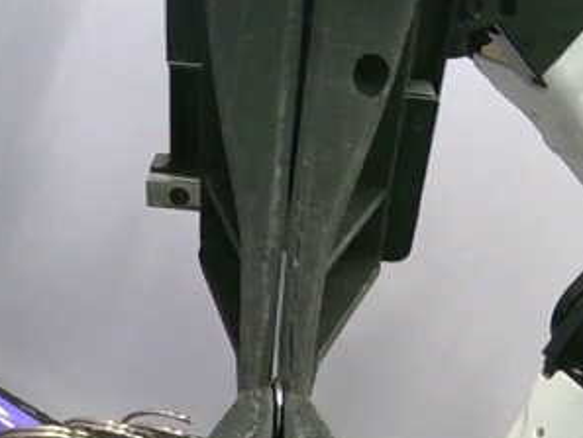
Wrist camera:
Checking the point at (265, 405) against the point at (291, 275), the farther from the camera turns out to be the point at (291, 275).
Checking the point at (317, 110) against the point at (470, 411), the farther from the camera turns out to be the point at (470, 411).
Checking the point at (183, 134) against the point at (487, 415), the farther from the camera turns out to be the point at (487, 415).
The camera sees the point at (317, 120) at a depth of 171 millimetres.
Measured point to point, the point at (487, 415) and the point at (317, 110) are 649 millimetres apart.
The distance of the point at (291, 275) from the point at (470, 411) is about 641 millimetres.
